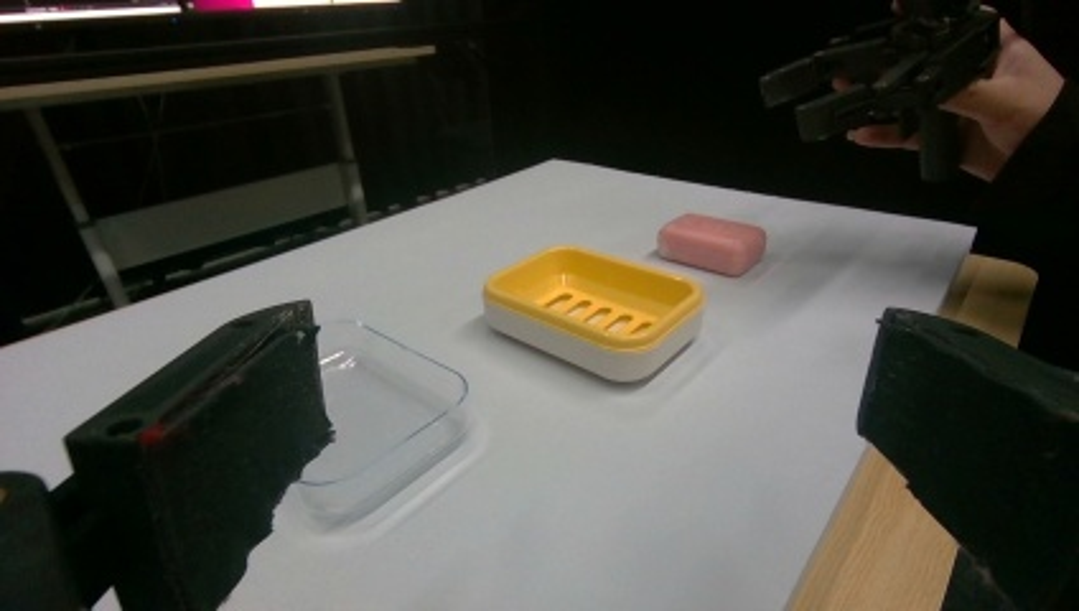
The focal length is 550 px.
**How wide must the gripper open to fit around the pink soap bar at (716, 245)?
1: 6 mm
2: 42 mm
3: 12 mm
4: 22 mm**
2

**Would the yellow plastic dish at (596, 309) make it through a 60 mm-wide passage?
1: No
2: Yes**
1

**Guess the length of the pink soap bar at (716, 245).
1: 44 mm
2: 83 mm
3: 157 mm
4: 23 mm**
2

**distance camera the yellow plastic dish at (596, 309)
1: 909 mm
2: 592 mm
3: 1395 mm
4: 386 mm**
4

